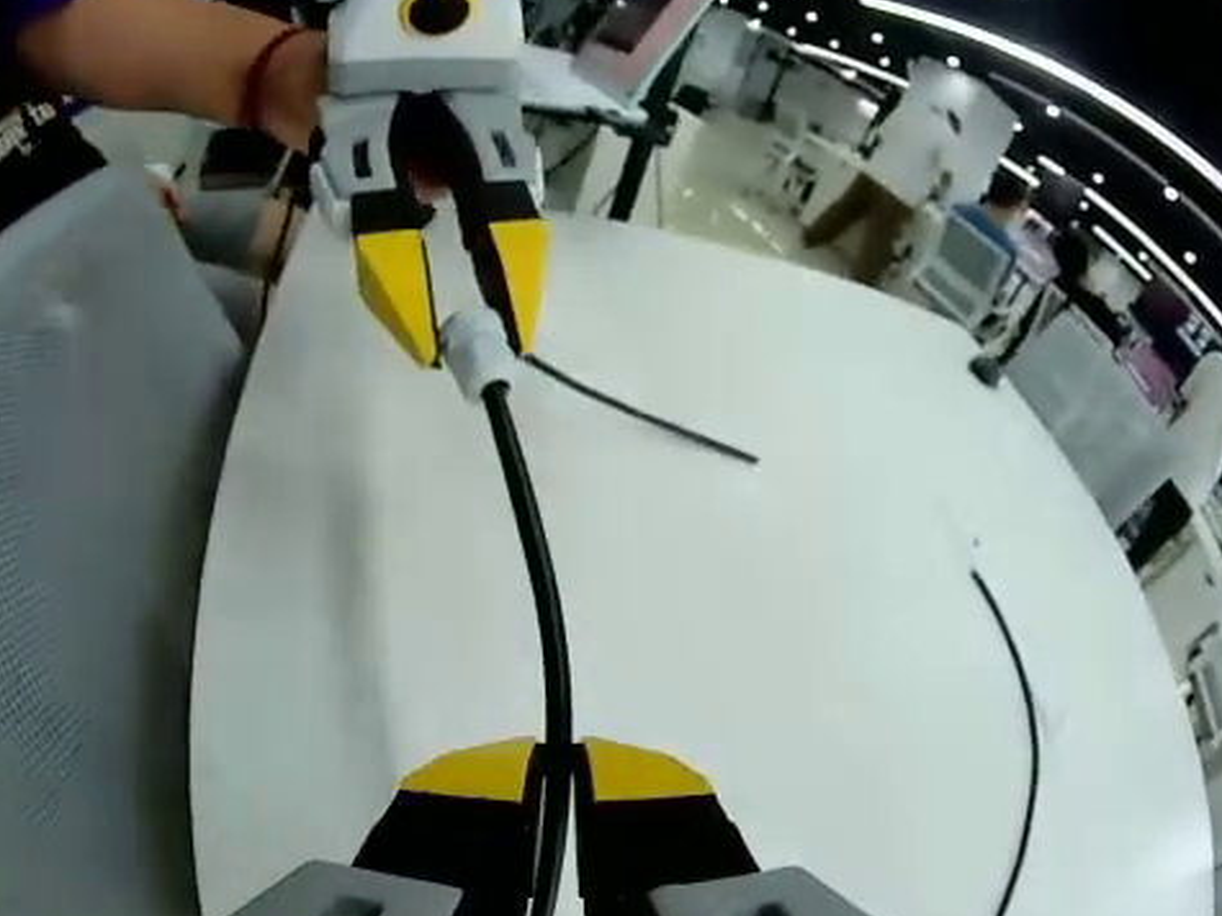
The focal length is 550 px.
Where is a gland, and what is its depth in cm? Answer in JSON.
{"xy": [472, 356], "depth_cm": 16.3}
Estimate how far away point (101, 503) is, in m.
0.199
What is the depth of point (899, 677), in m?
0.288
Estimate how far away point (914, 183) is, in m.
2.492
